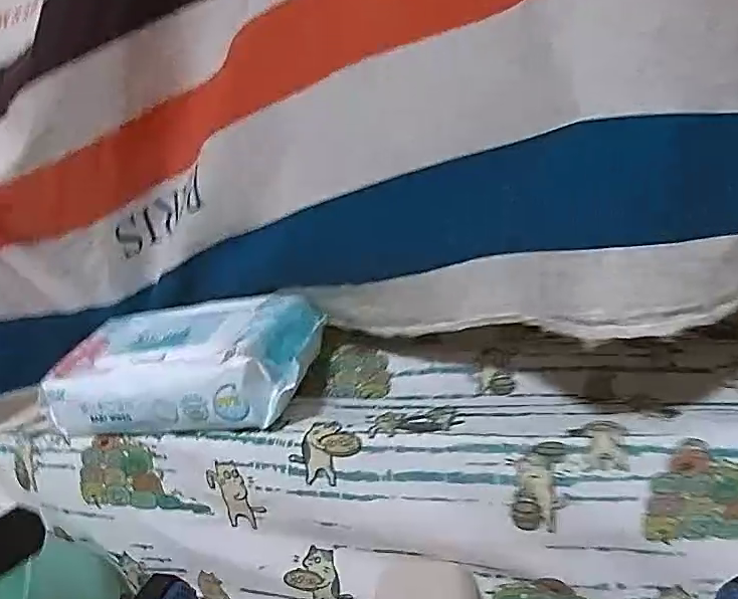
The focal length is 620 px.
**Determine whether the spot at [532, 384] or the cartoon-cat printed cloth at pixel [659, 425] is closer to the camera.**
That would be the cartoon-cat printed cloth at pixel [659, 425].

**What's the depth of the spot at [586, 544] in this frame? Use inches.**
13.1 inches, roughly.

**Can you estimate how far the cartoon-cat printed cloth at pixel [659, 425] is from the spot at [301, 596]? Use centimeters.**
Best guess: 26.9 centimeters.

